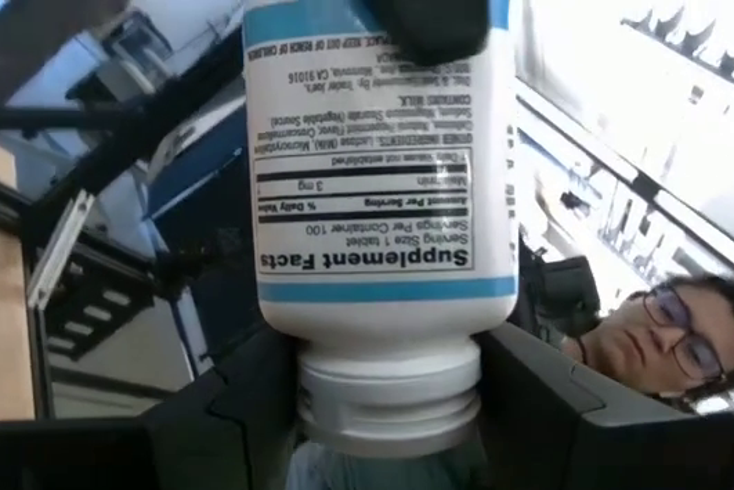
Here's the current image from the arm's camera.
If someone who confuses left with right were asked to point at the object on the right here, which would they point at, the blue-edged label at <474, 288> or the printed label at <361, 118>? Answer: the printed label
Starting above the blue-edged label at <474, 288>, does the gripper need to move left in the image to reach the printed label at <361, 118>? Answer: yes
